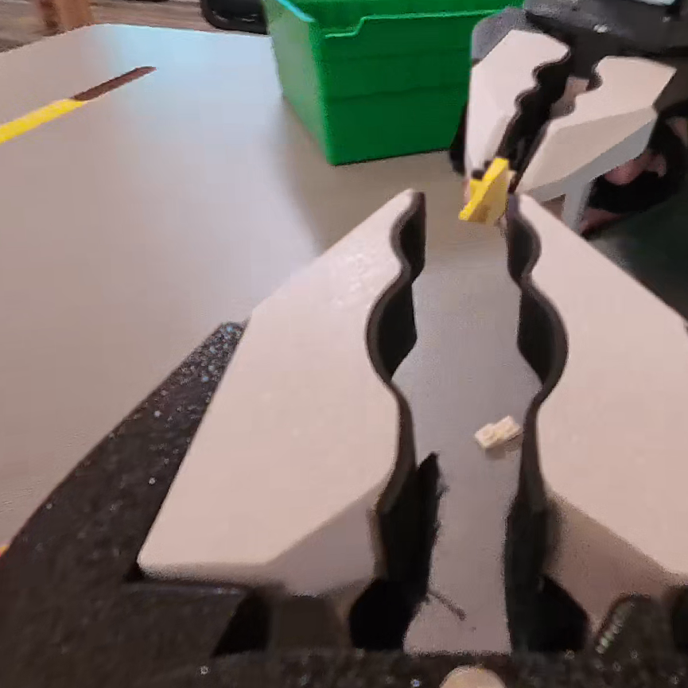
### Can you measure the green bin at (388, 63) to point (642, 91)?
About 26 cm.

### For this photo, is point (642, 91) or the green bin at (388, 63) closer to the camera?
Point (642, 91).

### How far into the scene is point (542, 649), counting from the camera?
About 19 cm.

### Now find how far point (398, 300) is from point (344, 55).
About 35 cm.

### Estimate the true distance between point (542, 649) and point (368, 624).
About 5 cm.

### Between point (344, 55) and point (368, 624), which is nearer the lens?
Point (368, 624).

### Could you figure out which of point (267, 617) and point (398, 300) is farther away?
Point (398, 300).

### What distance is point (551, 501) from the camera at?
About 7 cm.

